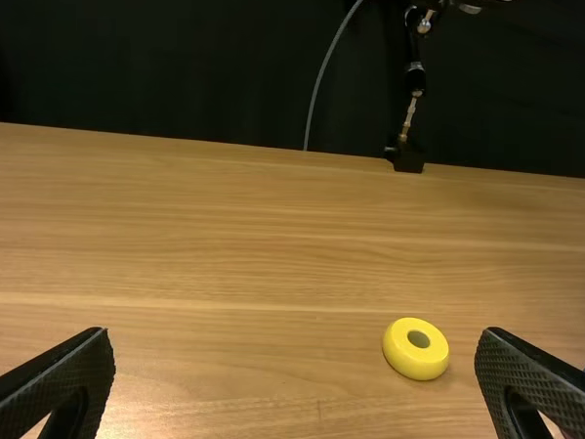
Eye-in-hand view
**Question:** How far does the camera sit from the spot at x=503, y=415? Reply in plain English.
**Answer:** Relative to the camera, the spot at x=503, y=415 sits at a depth of 2.8 inches.

**Question:** How much farther than the spot at x=164, y=334 is the spot at x=198, y=177 from the camera? Reply in plain English.
**Answer:** Along the optical axis, the spot at x=198, y=177 is offset behind the spot at x=164, y=334 by 8.5 inches.

**Question:** At what distance from the camera does the spot at x=575, y=186 appear? Reply in plain English.
**Answer:** The depth at the spot at x=575, y=186 is 26.0 inches.

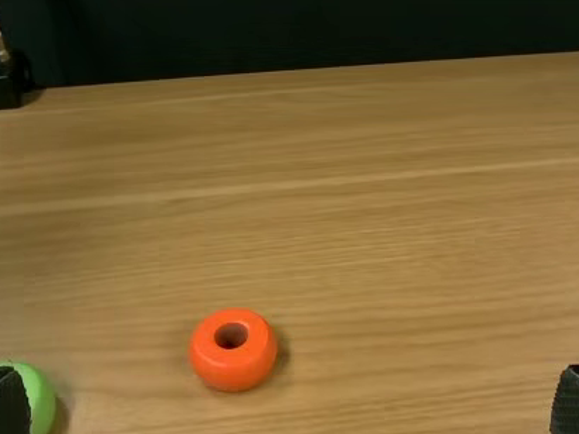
**Question:** How far does the camera sit from the spot at x=564, y=223? Reply in plain English.
**Answer:** Relative to the camera, the spot at x=564, y=223 sits at a depth of 14.7 inches.

**Question:** How much farther than the spot at x=403, y=268 is the spot at x=381, y=176 from the camera? Reply in plain English.
**Answer:** Along the optical axis, the spot at x=381, y=176 is offset behind the spot at x=403, y=268 by 3.4 inches.

**Question:** At what distance from the camera does the spot at x=231, y=78 appear? Reply in plain English.
**Answer:** The depth at the spot at x=231, y=78 is 23.2 inches.

